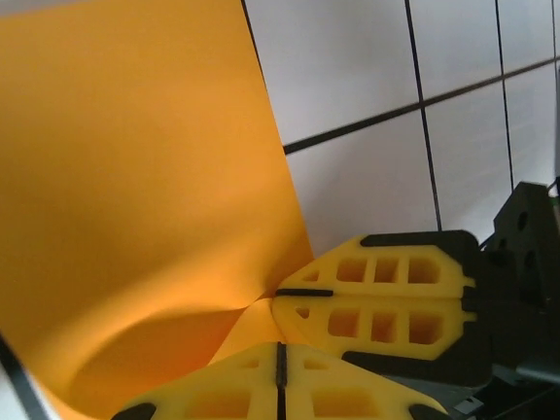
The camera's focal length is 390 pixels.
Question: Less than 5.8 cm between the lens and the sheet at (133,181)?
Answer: Nope

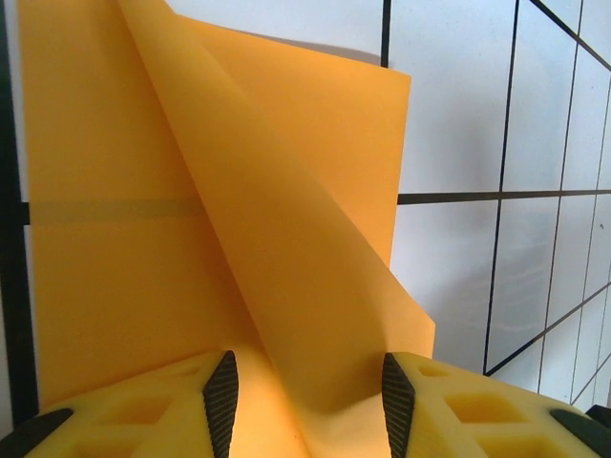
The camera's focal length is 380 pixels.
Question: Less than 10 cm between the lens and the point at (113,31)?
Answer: Yep

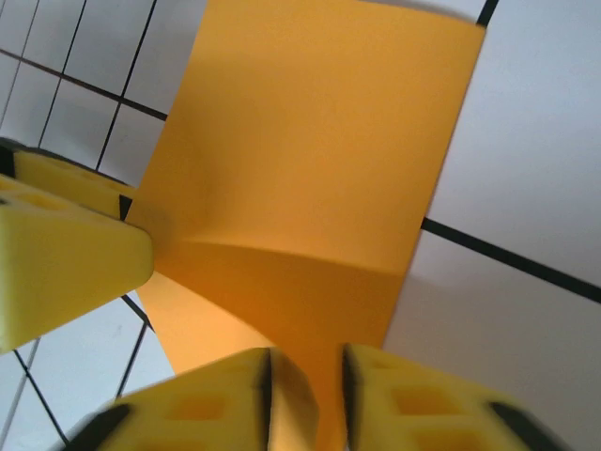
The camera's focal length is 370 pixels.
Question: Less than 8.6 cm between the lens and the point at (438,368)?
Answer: Nope

